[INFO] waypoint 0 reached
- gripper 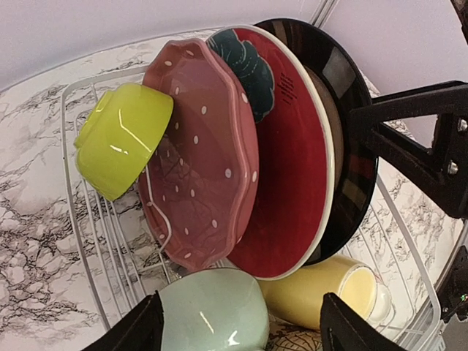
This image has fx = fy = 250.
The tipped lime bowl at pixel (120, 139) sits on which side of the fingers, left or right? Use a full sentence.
To reach the tipped lime bowl at pixel (120, 139), the hand has to go left.
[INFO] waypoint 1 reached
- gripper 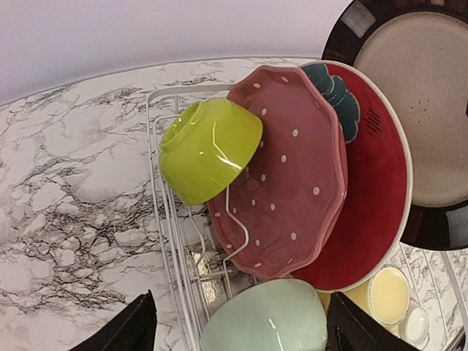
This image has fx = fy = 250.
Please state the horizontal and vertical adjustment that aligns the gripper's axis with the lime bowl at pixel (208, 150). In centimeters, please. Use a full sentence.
To center the lime bowl at pixel (208, 150) on the tool axis, the gripper moves 2.5 centimetres to the left and 2.8 centimetres up.
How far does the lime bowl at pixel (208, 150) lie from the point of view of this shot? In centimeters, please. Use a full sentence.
The depth of the lime bowl at pixel (208, 150) is 19.4 centimetres.
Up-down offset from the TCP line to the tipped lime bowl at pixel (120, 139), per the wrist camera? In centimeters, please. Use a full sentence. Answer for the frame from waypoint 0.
For the arm to point straight at the tipped lime bowl at pixel (120, 139), its up/down shift in the gripper's own frame is 4.6 centimetres up.
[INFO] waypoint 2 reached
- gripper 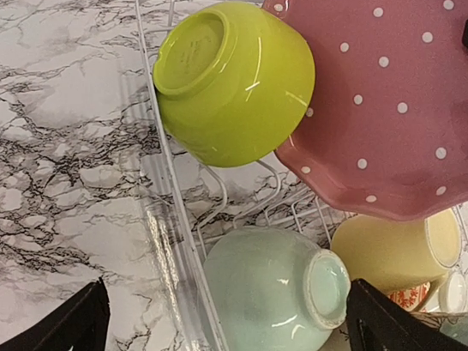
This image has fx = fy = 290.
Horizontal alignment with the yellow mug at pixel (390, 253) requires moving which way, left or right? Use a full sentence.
To center on the yellow mug at pixel (390, 253), the arm must translate right.
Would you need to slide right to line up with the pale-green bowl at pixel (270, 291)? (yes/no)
yes
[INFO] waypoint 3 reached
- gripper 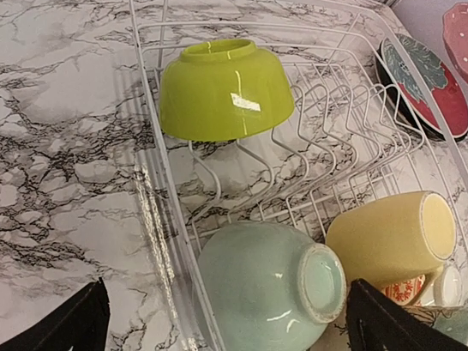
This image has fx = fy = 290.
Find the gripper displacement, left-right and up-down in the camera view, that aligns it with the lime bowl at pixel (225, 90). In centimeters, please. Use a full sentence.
The planar move that aligns the end effector with the lime bowl at pixel (225, 90) is 0.0 centimetres to the left and 4.5 centimetres up.
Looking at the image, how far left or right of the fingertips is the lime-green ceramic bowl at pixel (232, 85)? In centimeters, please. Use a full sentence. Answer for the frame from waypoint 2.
The side-to-side move that centers the gripper on the lime-green ceramic bowl at pixel (232, 85) is 0.3 centimetres to the right.
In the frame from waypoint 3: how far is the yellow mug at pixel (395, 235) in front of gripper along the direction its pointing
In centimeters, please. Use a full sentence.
Along the gripper's pointing direction, the yellow mug at pixel (395, 235) lies ahead of the fingertips by 7.7 centimetres.
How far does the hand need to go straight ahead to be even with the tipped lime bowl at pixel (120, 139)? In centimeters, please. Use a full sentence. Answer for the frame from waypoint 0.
Only counting the approach direction, the tipped lime bowl at pixel (120, 139) is forward of the fingertip plane by 9.9 centimetres.
